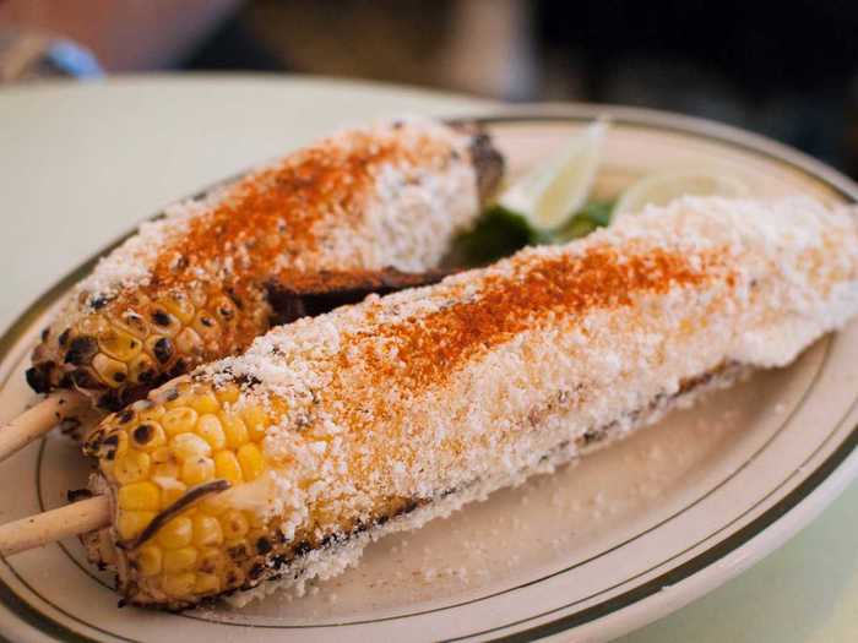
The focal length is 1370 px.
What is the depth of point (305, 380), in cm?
34.1
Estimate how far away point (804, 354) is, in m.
0.398
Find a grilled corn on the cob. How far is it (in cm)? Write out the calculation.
Position in the image: (266, 252)
Edges: (27, 374), (490, 146)
Size in pixels = sqrt((490 - 27)^2 + (374 - 146)^2) = 516 px
True size ≈ 14.7 cm
Distance = focal length * true size / size in pixels = 1370 * 14.7 / 516 = 39.0 cm
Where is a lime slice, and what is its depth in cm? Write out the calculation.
Position in the image: (677, 189)
Edges: (619, 199), (744, 183)
Size in pixels = sqrt((744 - 619)^2 + (199 - 183)^2) = 126 px
True size ≈ 4.2 cm
Distance = focal length * true size / size in pixels = 1370 * 4.2 / 126 = 45.7 cm
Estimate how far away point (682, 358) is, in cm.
37.8
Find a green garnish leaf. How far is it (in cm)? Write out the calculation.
Position in the image: (493, 238)
Edges: (452, 255), (527, 223)
Size in pixels = sqrt((527 - 452)^2 + (255 - 223)^2) = 82 px
True size ≈ 2.6 cm
Distance = focal length * true size / size in pixels = 1370 * 2.6 / 82 = 43.4 cm
